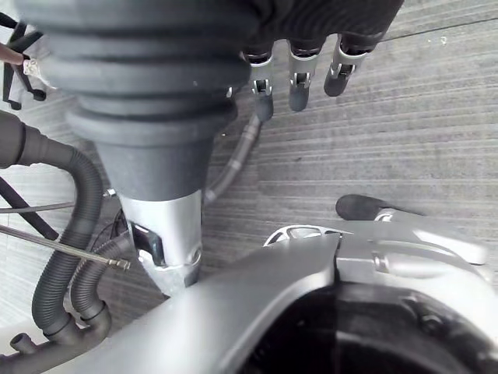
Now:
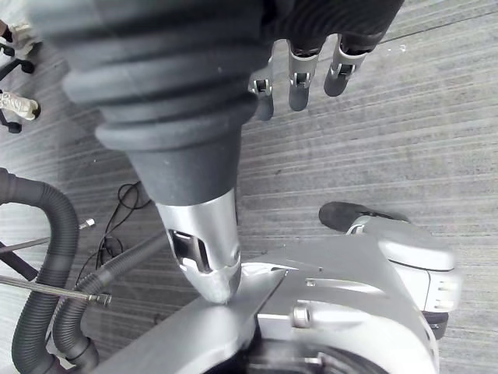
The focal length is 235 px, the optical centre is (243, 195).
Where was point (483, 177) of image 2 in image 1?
out of view
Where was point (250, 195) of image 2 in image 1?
[267, 180]
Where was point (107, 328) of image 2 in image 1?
[118, 295]
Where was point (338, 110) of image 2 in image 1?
[368, 100]
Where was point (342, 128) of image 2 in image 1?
[370, 120]
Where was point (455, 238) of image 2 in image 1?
[475, 241]
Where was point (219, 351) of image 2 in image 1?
moved
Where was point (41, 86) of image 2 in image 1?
hidden
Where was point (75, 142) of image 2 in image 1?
hidden
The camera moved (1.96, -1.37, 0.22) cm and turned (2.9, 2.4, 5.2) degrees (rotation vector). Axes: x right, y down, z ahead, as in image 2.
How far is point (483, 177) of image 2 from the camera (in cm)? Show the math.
Match in image 1: out of view, so can't triangulate
Estimated depth ~ 51.3 cm
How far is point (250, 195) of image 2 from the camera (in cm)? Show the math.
Match in image 1: (267, 180)
Lens distortion: small
Corrected for the turn = (267, 180) rotated by (-2.9, -2.4, -5.2) degrees = (256, 190)
Disparity in x = 256 - 250 = 6 px, too small to triangulate
Estimated depth ~ 74.9 cm
